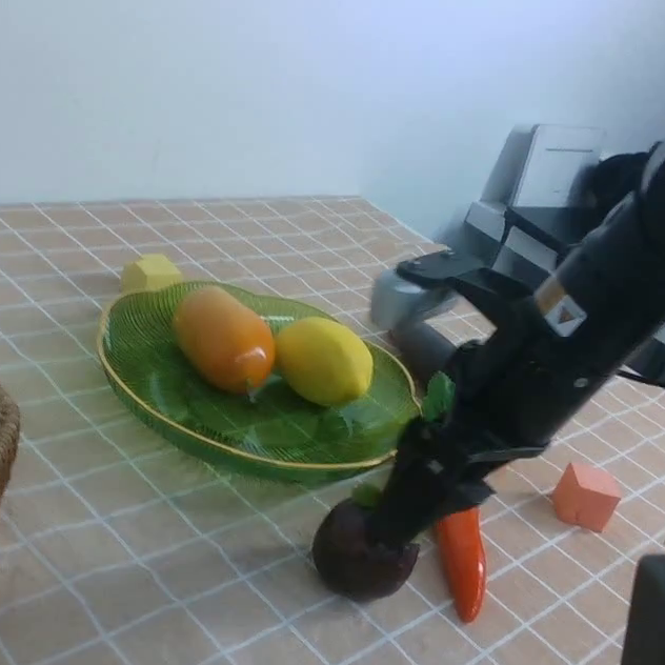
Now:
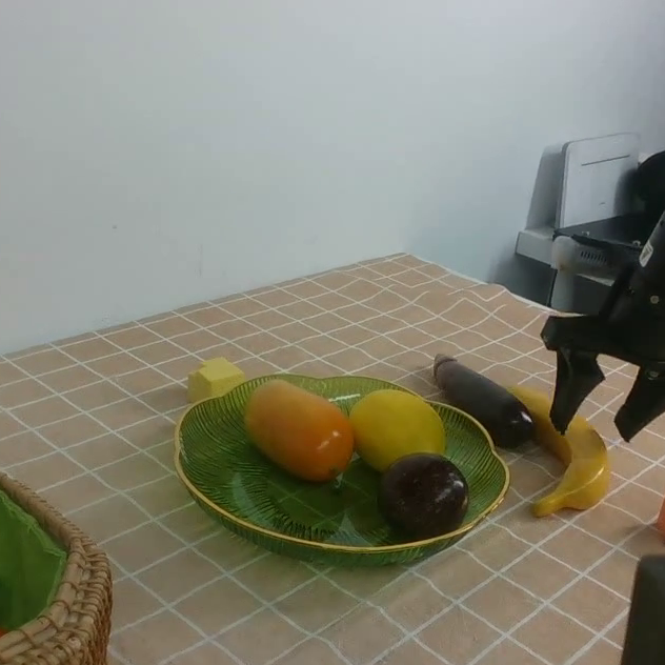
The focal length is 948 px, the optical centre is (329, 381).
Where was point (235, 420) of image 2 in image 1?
[164, 318]
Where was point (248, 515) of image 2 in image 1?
[161, 409]
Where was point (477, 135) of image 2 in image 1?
[453, 94]
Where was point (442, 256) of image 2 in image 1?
[395, 208]
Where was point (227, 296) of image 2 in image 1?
[176, 198]
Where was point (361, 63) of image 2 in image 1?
out of view
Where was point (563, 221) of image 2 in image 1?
[517, 200]
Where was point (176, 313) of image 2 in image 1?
[120, 203]
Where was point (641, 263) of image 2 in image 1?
moved
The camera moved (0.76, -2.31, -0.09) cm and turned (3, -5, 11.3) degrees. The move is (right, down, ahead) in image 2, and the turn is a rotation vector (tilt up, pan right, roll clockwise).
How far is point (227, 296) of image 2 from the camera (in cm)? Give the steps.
Match in image 1: (176, 198)
Lens distortion: small
With the camera's turn undone = (176, 198) rotated by (-3, 5, -11.3) degrees = (233, 275)
Shift in y = 275 − 296 = -21 px
Pixels from centre = 275 − 381 = -106 px
Depth = (focal length × move down − pixels from centre × move ahead) / shift = (948 × (-2.31) − (-106) × (-0.09)) / (-21) = (-2189.88 − 9.54) / (-21) = -2199.42 / (-21) = 104.7 cm
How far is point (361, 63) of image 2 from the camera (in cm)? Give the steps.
Match in image 1: out of view, so can't triangulate
Depth ≈ 104.7 cm
